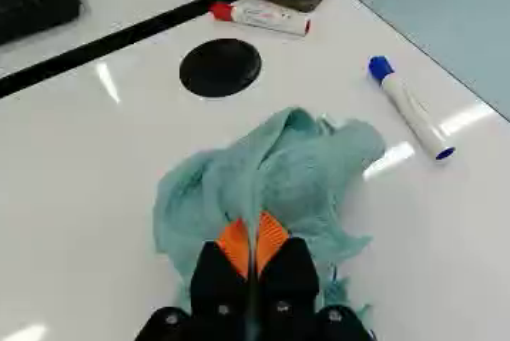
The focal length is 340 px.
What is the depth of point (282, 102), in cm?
33.8
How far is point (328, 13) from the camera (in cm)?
39.9
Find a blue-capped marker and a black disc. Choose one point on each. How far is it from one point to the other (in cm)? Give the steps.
Blue-capped marker: at (430, 137), depth ≈ 28.8 cm
Black disc: at (222, 66), depth ≈ 37.0 cm
Offset across the image ≈ 20.2 cm
Depth offset = 37.0 - 28.8 = 8.2 cm
Total distance = sqrt(offset across the image^2 + depth offset^2) = sqrt(20.2^2 + 8.2^2) = 21.8 cm
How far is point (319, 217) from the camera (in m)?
0.189
